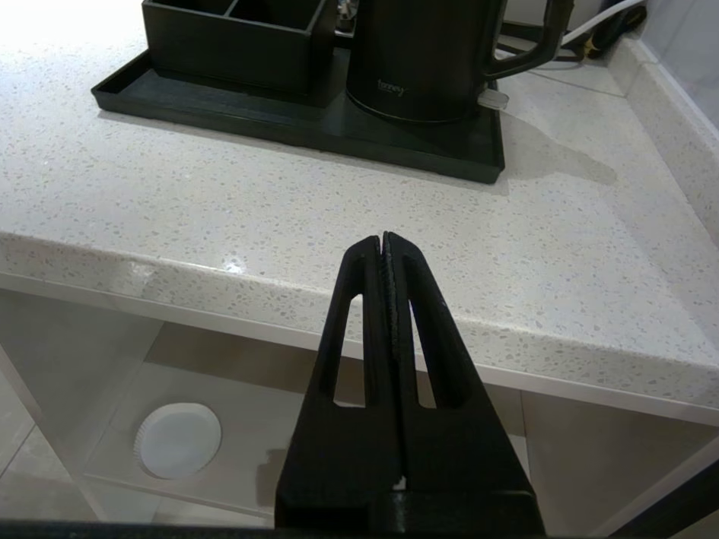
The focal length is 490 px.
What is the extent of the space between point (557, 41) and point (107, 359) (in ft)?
1.956

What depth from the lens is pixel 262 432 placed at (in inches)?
25.90

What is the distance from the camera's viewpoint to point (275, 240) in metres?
0.317

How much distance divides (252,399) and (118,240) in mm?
439

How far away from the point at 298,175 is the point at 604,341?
0.241m

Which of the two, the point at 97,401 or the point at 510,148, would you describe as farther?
the point at 97,401

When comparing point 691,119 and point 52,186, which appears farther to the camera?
point 691,119

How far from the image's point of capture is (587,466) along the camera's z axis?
0.520m

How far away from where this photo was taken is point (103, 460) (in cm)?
60.6

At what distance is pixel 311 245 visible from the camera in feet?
1.050

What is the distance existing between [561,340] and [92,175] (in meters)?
0.333

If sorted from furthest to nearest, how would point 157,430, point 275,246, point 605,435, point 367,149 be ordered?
point 157,430 > point 605,435 > point 367,149 > point 275,246

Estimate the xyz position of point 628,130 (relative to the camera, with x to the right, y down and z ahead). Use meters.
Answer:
(0.282, -0.145, 0.515)

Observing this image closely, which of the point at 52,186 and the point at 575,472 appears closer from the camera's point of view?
the point at 52,186

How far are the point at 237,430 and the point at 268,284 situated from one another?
0.434m

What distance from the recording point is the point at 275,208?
1.125 feet

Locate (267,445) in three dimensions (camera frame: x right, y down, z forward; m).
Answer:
(-0.123, 0.236, 0.648)

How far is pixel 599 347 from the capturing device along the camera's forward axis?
295 mm

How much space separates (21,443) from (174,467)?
0.709m

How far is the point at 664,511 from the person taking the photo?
0.413 m

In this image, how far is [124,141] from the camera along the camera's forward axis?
378mm

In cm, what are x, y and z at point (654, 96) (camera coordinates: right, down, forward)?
(30.7, -18.0, 51.2)

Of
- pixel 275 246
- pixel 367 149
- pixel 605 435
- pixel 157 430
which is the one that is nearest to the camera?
pixel 275 246
